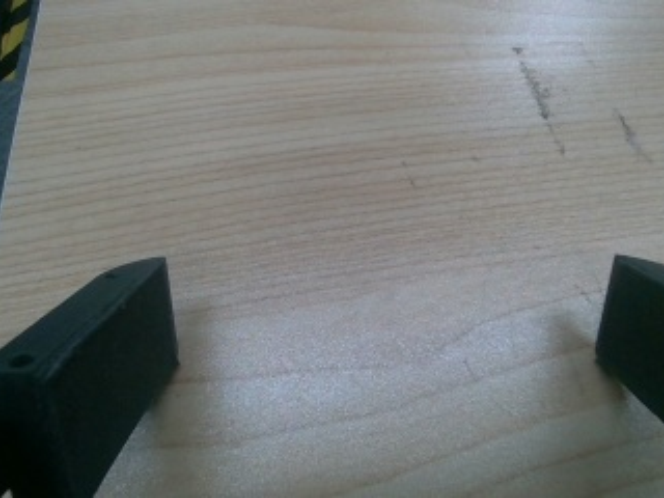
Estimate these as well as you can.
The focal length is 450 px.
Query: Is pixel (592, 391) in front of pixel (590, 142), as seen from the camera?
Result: Yes.
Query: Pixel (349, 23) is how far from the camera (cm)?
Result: 14.6
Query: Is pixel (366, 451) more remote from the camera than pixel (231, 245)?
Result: No.
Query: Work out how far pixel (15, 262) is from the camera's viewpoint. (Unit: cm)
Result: 10.9
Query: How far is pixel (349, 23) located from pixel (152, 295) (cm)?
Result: 11.3
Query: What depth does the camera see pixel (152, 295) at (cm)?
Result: 7.8
